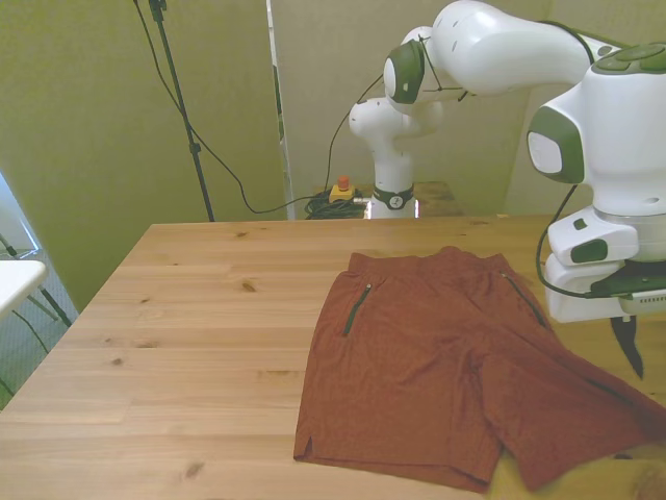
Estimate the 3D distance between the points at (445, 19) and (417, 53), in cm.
8.8
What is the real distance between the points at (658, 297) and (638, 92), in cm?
20.9
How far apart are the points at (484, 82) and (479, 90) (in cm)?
1.7
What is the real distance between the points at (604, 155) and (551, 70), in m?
0.252
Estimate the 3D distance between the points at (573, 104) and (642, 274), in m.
0.181
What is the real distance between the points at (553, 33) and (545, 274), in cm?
32.1
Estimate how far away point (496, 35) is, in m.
0.551
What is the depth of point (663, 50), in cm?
33.2
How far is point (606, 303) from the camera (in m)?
0.429
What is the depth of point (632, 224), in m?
0.370
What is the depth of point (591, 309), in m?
0.436
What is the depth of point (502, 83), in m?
0.583
